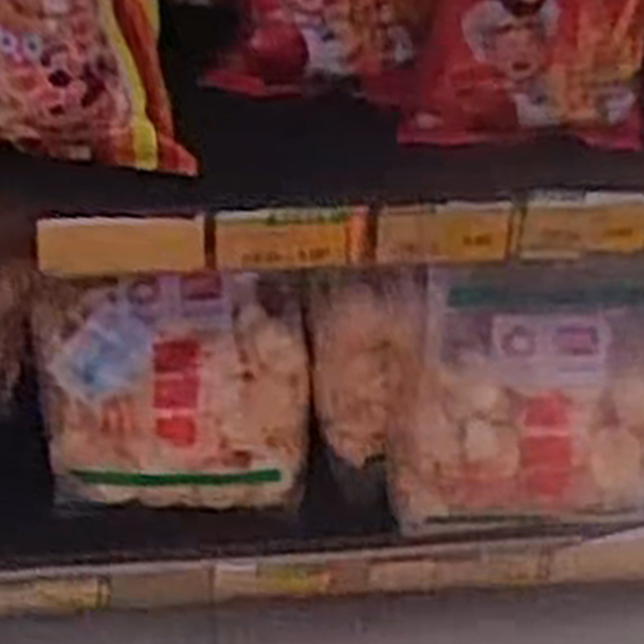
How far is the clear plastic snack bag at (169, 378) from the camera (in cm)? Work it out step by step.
Edges: (38, 392), (309, 392)
Physical size ~ 19.2 cm
Size in the image = 309 - 38 = 271 px
Focal length ~ 1450 px
Depth = focal length * physical size / size in the image = 1450 * 19.2 / 271 = 102.7 cm
